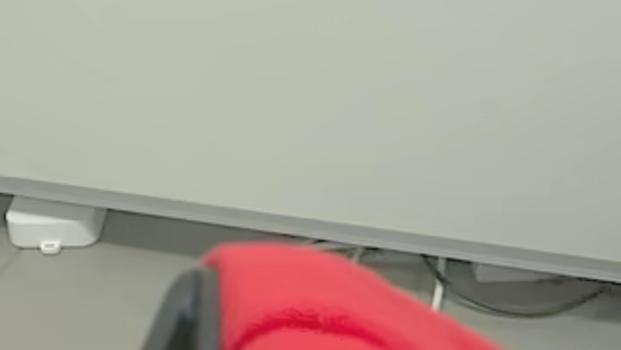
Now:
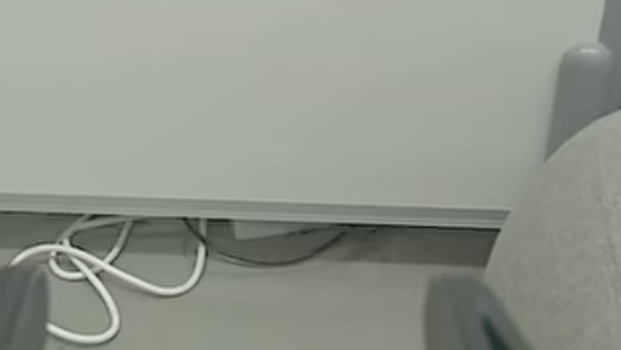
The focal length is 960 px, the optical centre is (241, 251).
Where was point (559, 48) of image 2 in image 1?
out of view
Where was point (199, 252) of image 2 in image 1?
[435, 292]
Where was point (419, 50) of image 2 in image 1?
out of view
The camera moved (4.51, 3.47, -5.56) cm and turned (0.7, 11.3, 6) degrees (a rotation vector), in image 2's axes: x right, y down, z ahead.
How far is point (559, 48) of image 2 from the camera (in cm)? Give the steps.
Same point in image 1: out of view, so can't triangulate
Depth ≈ 74.3 cm
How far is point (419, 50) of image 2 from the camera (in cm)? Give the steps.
Same point in image 1: out of view, so can't triangulate
Depth ≈ 75.8 cm
